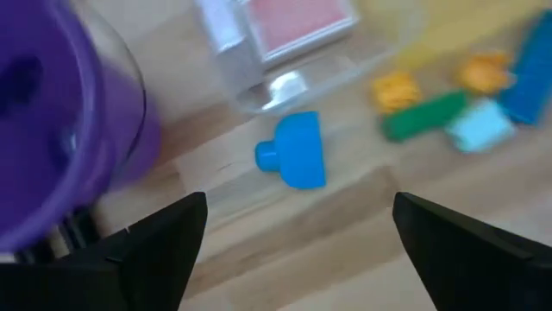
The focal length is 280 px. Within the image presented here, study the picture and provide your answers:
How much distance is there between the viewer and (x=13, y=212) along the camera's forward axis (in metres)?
0.178

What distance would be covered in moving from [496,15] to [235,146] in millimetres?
270

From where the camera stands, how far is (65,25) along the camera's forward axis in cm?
14.4

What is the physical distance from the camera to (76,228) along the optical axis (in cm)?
27.2

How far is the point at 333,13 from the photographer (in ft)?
0.798

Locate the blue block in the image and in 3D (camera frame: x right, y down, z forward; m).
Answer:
(294, 151), at (0.014, -0.005, 0.235)

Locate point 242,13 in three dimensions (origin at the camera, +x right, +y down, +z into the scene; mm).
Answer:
(-31, -127, 245)

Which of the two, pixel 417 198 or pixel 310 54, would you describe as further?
pixel 310 54

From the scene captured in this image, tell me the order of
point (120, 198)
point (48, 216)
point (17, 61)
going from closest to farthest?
point (48, 216)
point (17, 61)
point (120, 198)

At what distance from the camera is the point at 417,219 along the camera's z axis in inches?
3.58

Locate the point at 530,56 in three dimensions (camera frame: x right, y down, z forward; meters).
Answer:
(0.219, -0.088, 0.239)

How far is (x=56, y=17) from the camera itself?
5.70 inches

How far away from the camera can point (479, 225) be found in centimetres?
7.6

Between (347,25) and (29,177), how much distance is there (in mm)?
289

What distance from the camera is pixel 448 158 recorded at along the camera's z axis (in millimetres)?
255

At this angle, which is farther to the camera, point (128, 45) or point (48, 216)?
point (128, 45)

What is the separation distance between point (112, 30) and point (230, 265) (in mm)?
267

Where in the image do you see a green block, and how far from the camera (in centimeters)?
(424,116), 22.8 centimeters

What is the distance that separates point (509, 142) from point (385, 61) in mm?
133
